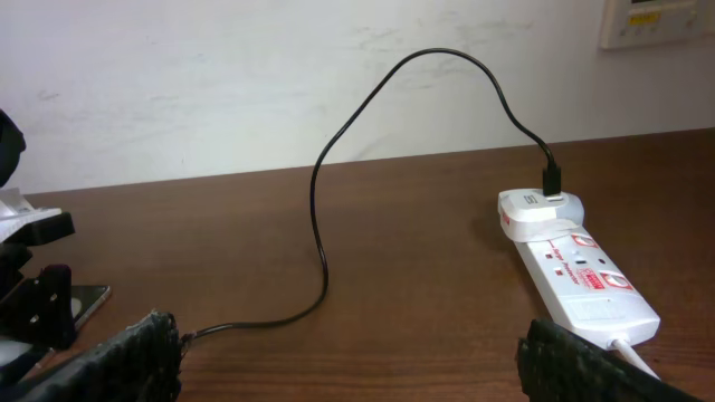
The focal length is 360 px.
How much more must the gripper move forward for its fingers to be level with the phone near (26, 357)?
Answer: 16.3 cm
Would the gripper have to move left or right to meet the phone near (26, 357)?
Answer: left
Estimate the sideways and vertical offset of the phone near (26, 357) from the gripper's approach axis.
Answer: 29.8 cm left; 19.4 cm down
